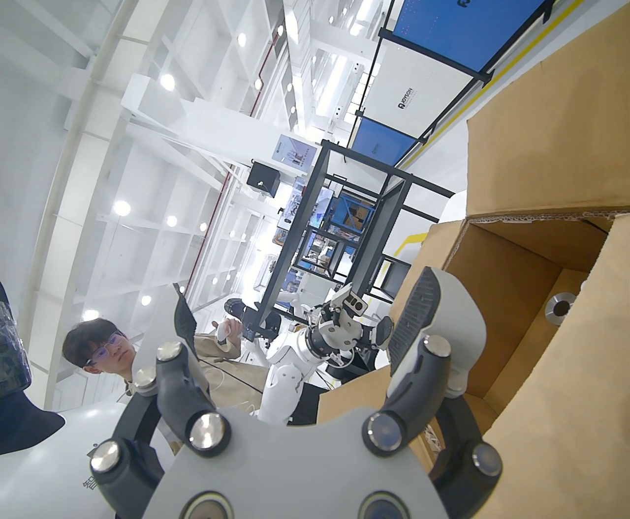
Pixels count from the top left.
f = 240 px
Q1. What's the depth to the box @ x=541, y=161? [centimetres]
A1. ~17.8 cm

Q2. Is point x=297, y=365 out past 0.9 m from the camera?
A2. no

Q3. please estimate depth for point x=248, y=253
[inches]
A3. ~241.1 in

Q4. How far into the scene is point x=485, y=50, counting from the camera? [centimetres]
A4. ~188.5 cm

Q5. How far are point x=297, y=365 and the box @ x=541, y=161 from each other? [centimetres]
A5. ~47.0 cm

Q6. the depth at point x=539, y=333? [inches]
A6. ~11.8 in

